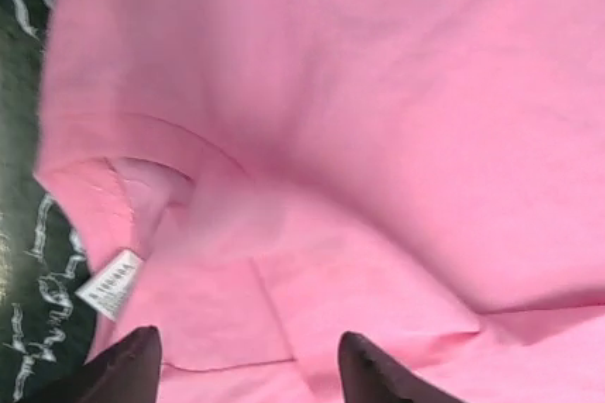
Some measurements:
<question>Left/right offset of the pink cloth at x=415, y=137 with respect to the end effector? Answer in a sentence.</question>
<answer>It comes to 2.7 in right.</answer>
<question>Project the fingertip-to-pink cloth vector onto the approach axis: how long is it? Tell me briefly.</question>
<answer>About 4.4 in, forward only.</answer>
